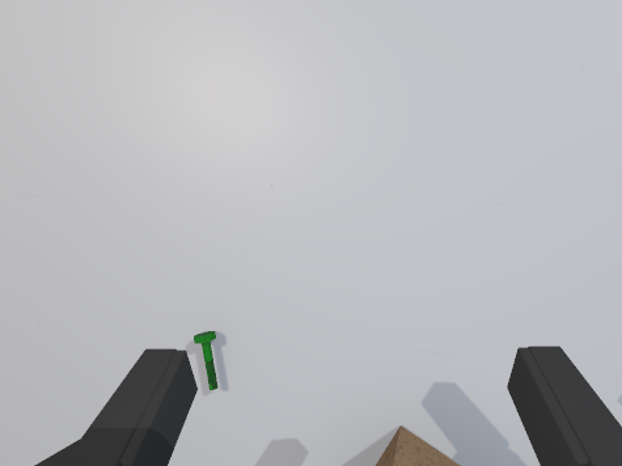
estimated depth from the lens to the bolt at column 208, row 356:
18 cm
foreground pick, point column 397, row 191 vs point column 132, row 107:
point column 397, row 191
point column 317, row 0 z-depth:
16 cm
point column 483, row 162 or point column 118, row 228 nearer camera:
point column 483, row 162
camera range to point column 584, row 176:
13 cm
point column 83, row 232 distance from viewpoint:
21 cm
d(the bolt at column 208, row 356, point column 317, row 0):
16 cm
